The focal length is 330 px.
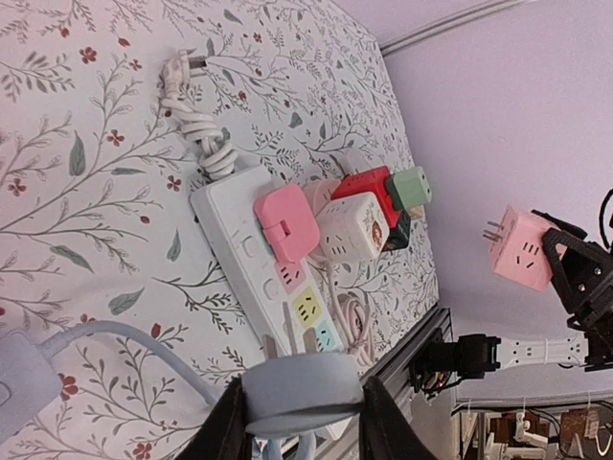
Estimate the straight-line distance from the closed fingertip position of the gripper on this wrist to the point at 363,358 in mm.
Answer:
368

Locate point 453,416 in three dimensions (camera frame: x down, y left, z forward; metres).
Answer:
(0.527, -0.414, 0.732)

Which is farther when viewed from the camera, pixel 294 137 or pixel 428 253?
pixel 428 253

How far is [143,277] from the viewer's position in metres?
0.221

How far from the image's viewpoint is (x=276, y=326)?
27.6 centimetres

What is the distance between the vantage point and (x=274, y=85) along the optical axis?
0.387 m

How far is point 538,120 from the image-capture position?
610 millimetres

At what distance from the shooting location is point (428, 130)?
0.787m

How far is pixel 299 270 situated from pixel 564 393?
82.4 cm

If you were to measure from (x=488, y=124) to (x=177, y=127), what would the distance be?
28.51 inches

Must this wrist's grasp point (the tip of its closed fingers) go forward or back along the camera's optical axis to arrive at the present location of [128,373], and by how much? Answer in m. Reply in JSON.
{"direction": "forward", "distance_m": 0.101}

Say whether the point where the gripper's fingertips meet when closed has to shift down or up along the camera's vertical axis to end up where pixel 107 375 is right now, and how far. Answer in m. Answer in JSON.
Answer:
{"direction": "down", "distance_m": 0.051}

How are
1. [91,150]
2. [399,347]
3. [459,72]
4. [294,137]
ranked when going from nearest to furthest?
1. [91,150]
2. [294,137]
3. [399,347]
4. [459,72]

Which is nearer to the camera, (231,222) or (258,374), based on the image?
(258,374)

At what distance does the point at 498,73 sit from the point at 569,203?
1.184 ft

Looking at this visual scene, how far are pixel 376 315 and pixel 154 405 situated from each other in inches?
13.94

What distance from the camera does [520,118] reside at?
2.089 feet

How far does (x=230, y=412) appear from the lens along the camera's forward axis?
0.234 ft

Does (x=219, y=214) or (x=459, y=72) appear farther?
(x=459, y=72)

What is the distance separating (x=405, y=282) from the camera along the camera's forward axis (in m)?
0.585

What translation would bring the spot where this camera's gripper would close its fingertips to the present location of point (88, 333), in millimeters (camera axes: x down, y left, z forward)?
(20, 145, 86)

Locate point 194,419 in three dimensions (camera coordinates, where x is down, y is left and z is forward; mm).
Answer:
(158, 88, 224)

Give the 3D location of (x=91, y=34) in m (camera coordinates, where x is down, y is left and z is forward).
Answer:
(-0.162, 0.180, 0.204)

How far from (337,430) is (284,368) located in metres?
0.303

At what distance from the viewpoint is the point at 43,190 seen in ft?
0.559

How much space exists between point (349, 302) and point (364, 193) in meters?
0.150

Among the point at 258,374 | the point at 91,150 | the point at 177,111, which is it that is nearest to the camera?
the point at 258,374
